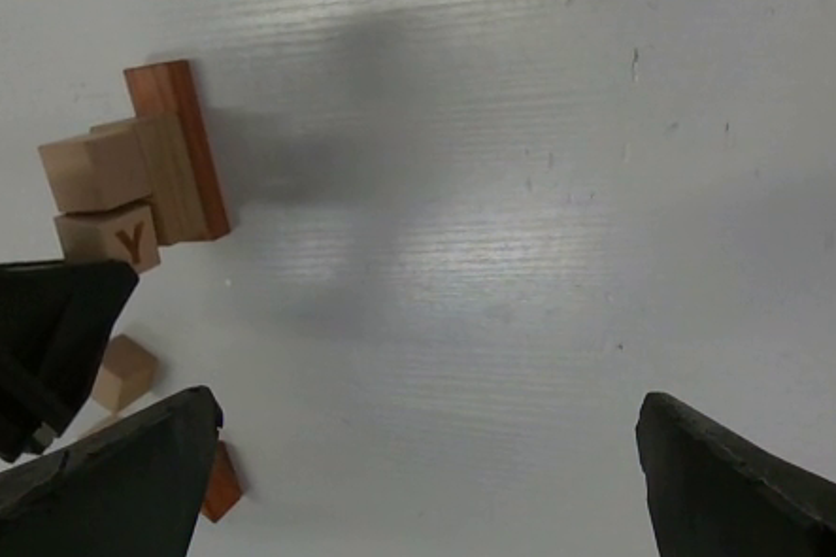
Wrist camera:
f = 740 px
**Question:** Which edge of the image, left or right, should be trimmed inward to remove the reddish-brown block at (x=223, y=493) while keeping the plain tan cube at (x=93, y=168)?
**Answer:** right

**Question:** Would the plain tan cube at (x=93, y=168) be cut away before the middle if you cropped the photo bit by bit from its left side?
**Answer:** yes

**Question:** If I tell someone to run a cable straight from the camera to one object, which needs more cable, the reddish-brown block at (x=223, y=493) or the plain tan cube at (x=93, y=168)?
**Answer:** the reddish-brown block

**Question:** If the photo is cropped starting at the lower edge, would the reddish-brown block at (x=223, y=493) be removed before the plain tan cube at (x=93, y=168)?
**Answer:** yes

**Question:** Cropping slivers off the image's lower edge, which object is lost sooner, the reddish-brown block at (x=223, y=493) or the plain tan cube at (x=93, y=168)?
**Answer:** the reddish-brown block

